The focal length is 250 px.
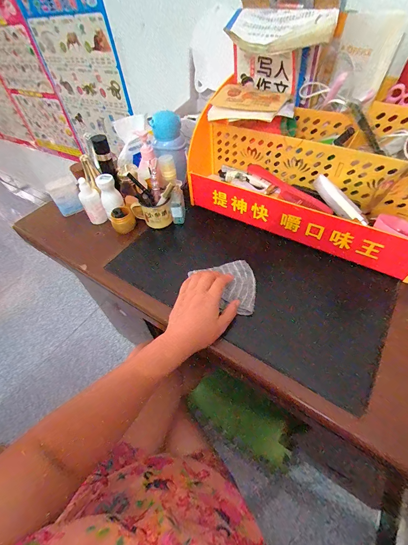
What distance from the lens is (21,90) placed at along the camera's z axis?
1065 millimetres

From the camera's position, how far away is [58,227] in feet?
2.072

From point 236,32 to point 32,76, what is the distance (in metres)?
1.046

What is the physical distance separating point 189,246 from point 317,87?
45.0 centimetres

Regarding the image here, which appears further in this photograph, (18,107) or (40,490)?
(18,107)

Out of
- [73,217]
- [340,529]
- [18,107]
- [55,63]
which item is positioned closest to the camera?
[73,217]

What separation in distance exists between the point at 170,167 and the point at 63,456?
1.789ft

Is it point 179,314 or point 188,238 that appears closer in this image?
point 179,314

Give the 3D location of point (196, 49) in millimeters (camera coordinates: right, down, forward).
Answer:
(-19, -568, 642)

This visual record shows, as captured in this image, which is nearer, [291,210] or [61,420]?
[61,420]

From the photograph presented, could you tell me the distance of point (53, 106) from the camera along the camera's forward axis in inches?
44.81

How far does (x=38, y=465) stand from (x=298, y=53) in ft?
2.461

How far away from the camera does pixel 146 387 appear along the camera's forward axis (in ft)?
1.276

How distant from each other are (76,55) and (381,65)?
91.8 centimetres

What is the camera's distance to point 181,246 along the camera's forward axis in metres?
0.701

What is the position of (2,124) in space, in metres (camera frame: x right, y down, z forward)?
(-0.896, -0.658, 1.121)

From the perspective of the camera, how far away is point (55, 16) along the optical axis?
0.737m

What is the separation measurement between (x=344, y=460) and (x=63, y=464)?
2.986 feet

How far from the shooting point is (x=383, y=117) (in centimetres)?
48.3

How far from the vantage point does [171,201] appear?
0.566 meters

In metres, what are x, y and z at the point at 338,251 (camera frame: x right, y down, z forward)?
(0.270, -0.042, 0.507)

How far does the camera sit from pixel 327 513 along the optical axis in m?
0.797

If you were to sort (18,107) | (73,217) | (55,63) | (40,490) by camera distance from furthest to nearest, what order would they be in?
(18,107) > (55,63) > (73,217) > (40,490)
